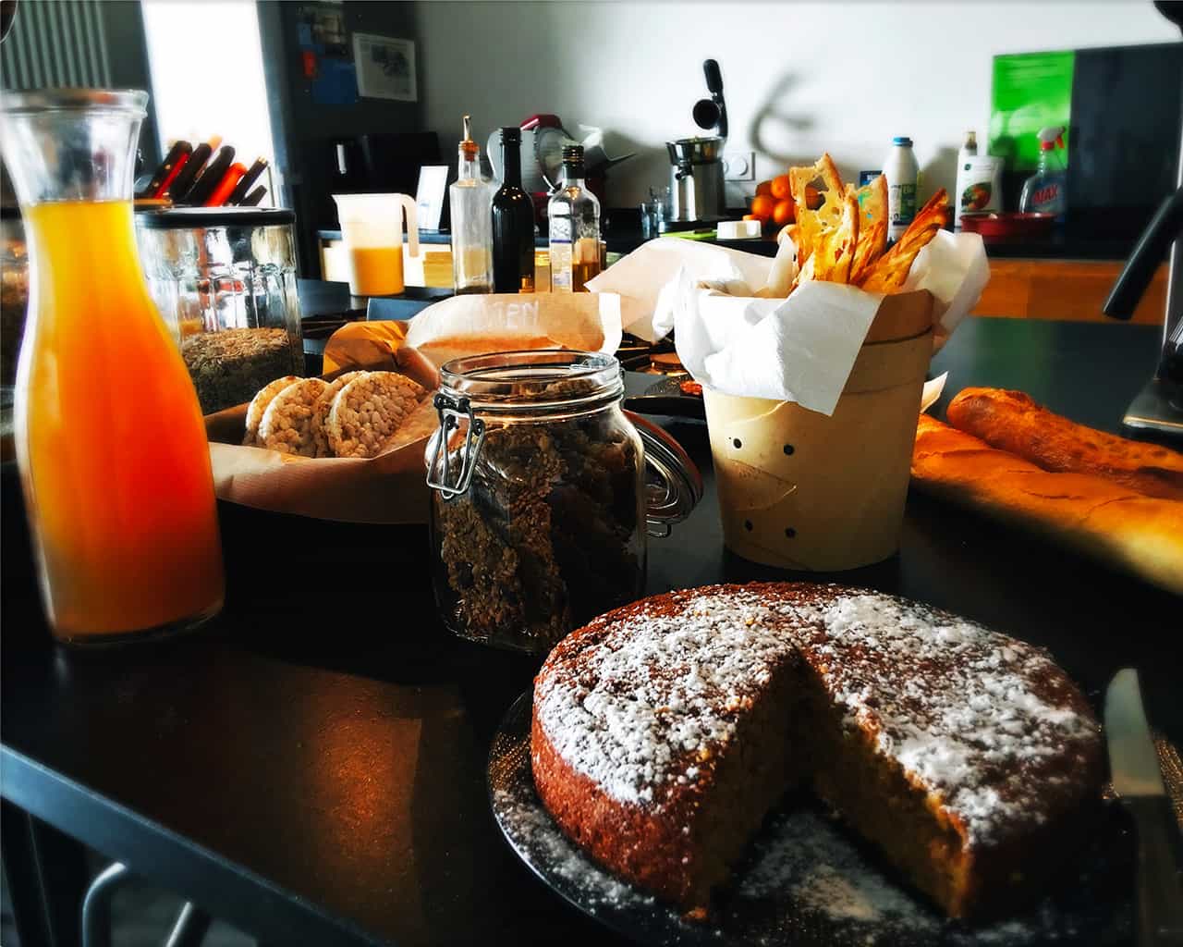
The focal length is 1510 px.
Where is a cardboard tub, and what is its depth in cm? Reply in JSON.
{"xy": [826, 457], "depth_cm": 96.6}
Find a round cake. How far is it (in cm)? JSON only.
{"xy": [815, 725], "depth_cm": 78.3}
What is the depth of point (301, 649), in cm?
90.0
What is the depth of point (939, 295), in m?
0.978
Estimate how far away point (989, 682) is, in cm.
76.0
